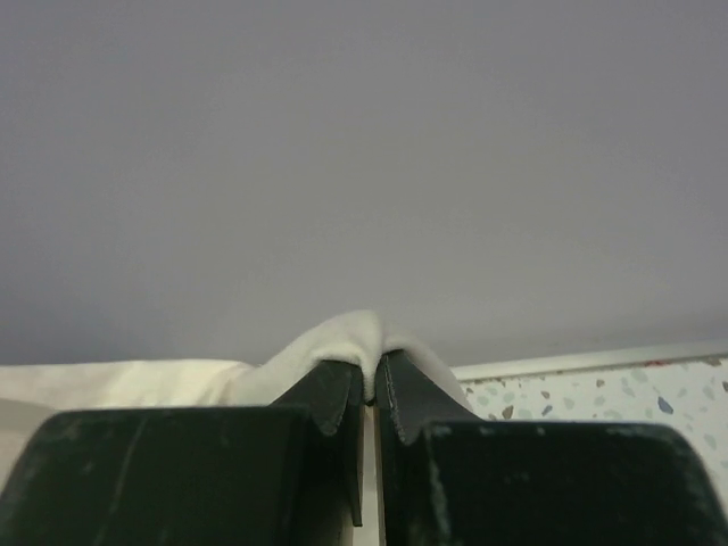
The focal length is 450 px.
Prompt: Could you check which is nearer to the camera, the spot at column 585, row 138 or the spot at column 112, row 354?
Response: Comparing the spot at column 585, row 138 and the spot at column 112, row 354, the smaller distance from the camera belongs to the spot at column 585, row 138.

Prompt: What's the depth to the spot at column 473, row 145?
Response: Along the camera's viewing axis, the spot at column 473, row 145 is 13.2 inches out.

Prompt: Find the real distance, not the image one, between the spot at column 675, row 124 and the spot at column 585, row 138.
Response: The Euclidean distance from the spot at column 675, row 124 to the spot at column 585, row 138 measures 2.5 inches.

